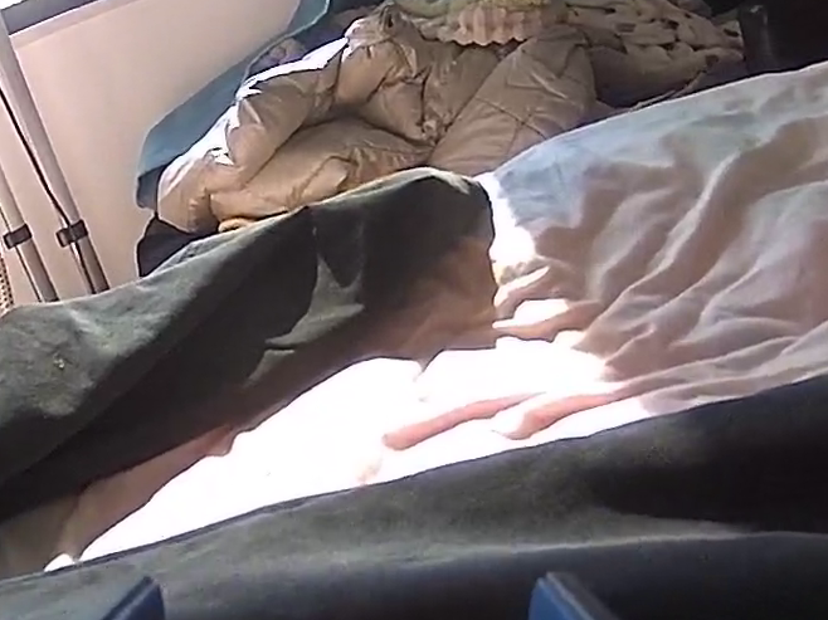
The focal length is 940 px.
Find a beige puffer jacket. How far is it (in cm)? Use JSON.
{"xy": [375, 103], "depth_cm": 123.3}
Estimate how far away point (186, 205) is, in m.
1.291
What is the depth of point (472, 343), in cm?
47.0
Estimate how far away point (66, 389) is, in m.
0.442
